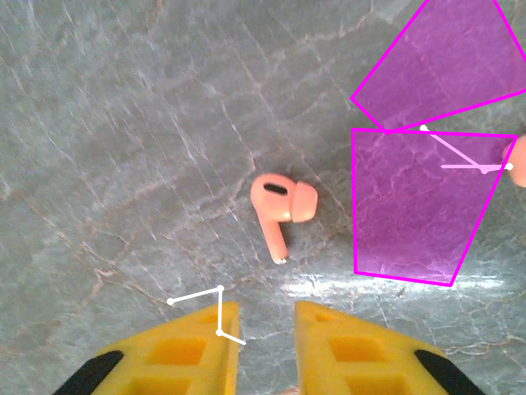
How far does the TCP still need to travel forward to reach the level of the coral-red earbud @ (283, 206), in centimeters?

2.3 cm or so.

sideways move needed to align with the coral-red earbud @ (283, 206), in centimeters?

0.5 cm right, approximately.

